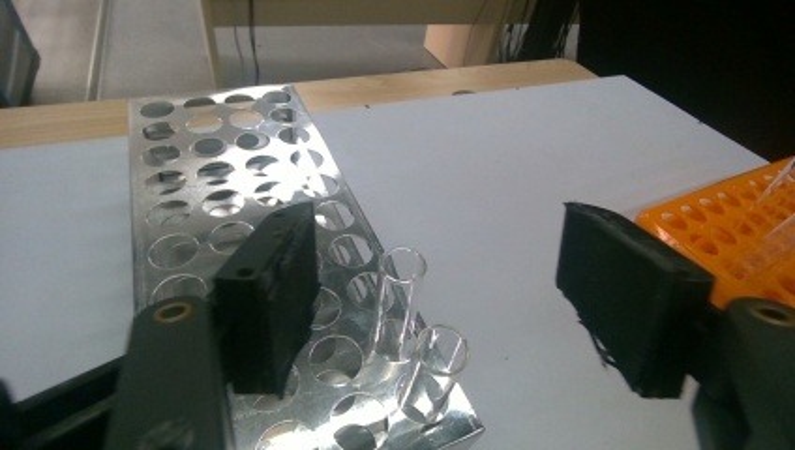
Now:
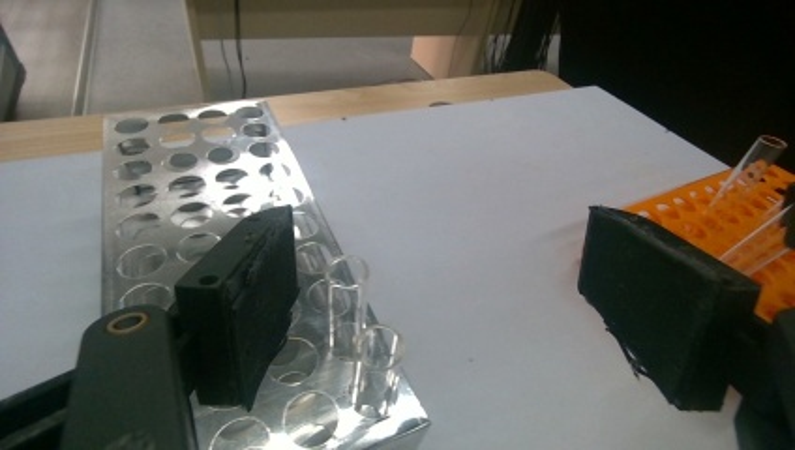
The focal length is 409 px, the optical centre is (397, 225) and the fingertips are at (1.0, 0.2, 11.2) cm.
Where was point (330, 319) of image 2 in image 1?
[379, 317]
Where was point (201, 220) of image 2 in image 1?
[228, 208]
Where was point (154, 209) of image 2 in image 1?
[184, 196]
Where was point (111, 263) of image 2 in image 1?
[142, 252]
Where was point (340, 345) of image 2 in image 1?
[383, 343]
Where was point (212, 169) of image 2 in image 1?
[242, 156]
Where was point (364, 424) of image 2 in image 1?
[414, 429]
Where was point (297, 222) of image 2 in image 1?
[330, 214]
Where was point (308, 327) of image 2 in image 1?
[350, 323]
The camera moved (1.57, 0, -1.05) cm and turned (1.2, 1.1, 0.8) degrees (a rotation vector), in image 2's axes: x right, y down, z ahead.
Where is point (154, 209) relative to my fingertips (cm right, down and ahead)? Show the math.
Same point in image 1: (184, 196)
Lens distortion: small
With the camera's turn undone = (184, 196) rotated by (-1.2, -1.1, -0.8) degrees = (174, 207)
Disparity in x = 174 - 154 = 20 px
Pixels from centre = 174 - 397 = -223 px
Depth = (focal length × move right - pixels from centre × move ahead) / disparity = (409 × 1.57 - (-223) × (-1.05)) / 20 = (642.13 - 234.15) / 20 = 407.98 / 20 = 20.4 cm
Right of the camera = (x - centre x) × depth / focal length = (154 - 397) × 20.4 / 409 = -12.1 cm
Down from the camera = (y - centre y) × depth / focal length = (209 - 225) × 20.4 / 409 = -0.8 cm
Offset = (right, down, depth) - fingertips = (-12.1, -0.8, 20.4) - (1.0, 0.2, 11.2) = (-13.1, -1.0, 9.2) cm
Is that point where the fingertips would close? no
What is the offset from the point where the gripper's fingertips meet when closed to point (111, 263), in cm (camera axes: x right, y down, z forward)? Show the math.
Same point in image 1: (142, 252)
Lens distortion: small
With the camera's turn undone = (142, 252) rotated by (-1.2, -1.1, -0.8) degrees = (131, 265)
Disparity in x = 131 - 111 = 20 px
Pixels from centre = 131 - 397 = -266 px
Depth = (focal length × move right - pixels from centre × move ahead) / disparity = (409 × 1.57 - (-266) × (-1.05)) / 20 = (642.13 - 279.3) / 20 = 362.83 / 20 = 18.1 cm
Right of the camera = (x - centre x) × depth / focal length = (111 - 397) × 18.1 / 409 = -12.7 cm
Down from the camera = (y - centre y) × depth / focal length = (263 - 225) × 18.1 / 409 = 1.7 cm
Offset = (right, down, depth) - fingertips = (-12.7, 1.7, 18.1) - (1.0, 0.2, 11.2) = (-13.7, 1.5, 6.9) cm
Is that point where the fingertips would close? no
